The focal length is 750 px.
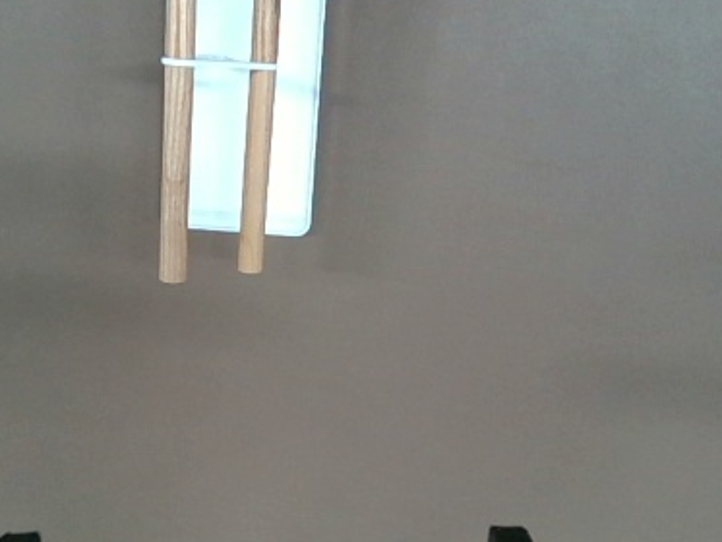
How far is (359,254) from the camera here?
21.56 inches

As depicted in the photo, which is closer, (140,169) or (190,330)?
(140,169)

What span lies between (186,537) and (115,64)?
374 millimetres

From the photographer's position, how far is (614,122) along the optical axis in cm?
52.9

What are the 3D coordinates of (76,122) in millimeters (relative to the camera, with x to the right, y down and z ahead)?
(-200, -104, 514)

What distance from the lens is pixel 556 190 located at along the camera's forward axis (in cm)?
54.1

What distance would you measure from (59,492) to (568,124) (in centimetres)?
48.2

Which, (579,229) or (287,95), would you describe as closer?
(287,95)

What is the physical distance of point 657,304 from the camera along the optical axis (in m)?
0.57

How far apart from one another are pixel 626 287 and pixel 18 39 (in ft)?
1.53

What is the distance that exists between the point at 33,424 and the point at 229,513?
0.559 feet

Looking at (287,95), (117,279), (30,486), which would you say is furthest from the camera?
(30,486)

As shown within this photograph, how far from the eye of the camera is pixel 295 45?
49.9 centimetres

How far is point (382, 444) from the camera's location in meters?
0.59

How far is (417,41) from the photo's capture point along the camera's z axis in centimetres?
50.9

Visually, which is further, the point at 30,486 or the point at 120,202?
the point at 30,486

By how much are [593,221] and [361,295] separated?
6.90 inches

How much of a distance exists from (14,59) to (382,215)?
0.914ft

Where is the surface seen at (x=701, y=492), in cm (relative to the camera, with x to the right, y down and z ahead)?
(27.0, 17.6, 61.1)

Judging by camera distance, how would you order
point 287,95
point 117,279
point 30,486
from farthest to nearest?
point 30,486 > point 117,279 > point 287,95

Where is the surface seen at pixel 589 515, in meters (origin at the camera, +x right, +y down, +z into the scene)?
(0.182, 0.196, 0.613)

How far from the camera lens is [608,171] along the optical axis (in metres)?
0.54

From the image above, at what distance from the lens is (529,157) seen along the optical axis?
534 mm
